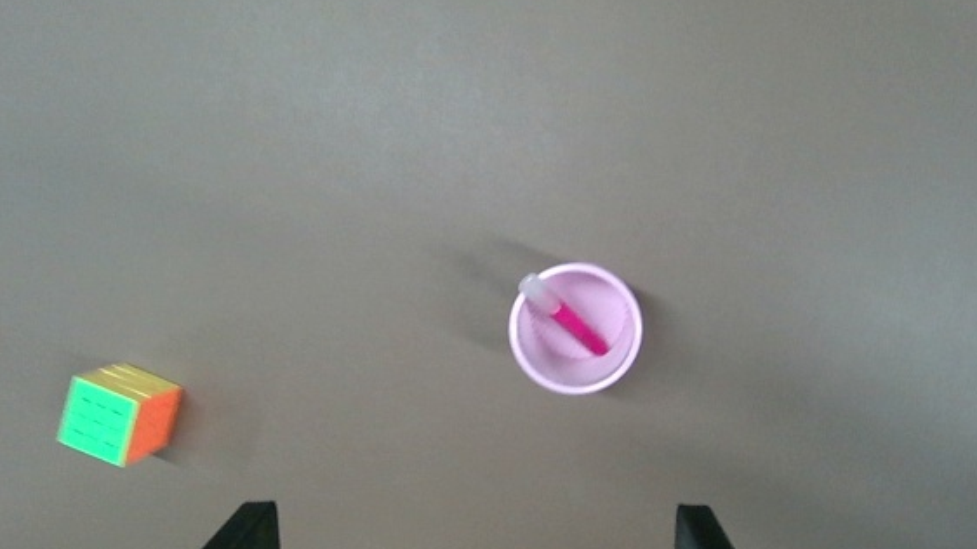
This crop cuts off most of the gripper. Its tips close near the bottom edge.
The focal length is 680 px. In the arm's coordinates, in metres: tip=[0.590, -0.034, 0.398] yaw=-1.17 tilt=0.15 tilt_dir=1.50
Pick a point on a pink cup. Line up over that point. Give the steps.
Pink cup: at (551, 357)
Spot straight below the gripper: (569, 357)
Gap right in the picture ≈ -0.014 m
Gap up in the picture ≈ 0.001 m
Picture right, in the arm's axes = (cos(yaw), sin(yaw)) = (cos(-1.17), sin(-1.17)) = (0.390, -0.921)
Picture up, in the arm's axes = (-sin(yaw), cos(yaw)) = (0.921, 0.390)
Move = gap right * picture right + gap up * picture up = -0.014 * (0.390, -0.921) + 0.001 * (0.921, 0.390) = (-0.005, 0.013) m
Target = tip + move = (0.590, -0.034) + (-0.005, 0.013) = (0.585, -0.021) m
Distance to move = sqrt((-0.005)^2 + 0.013^2) = 0.014 m
Lined up before the move (within 0.02 m)? 0.014 < 0.02, so yes
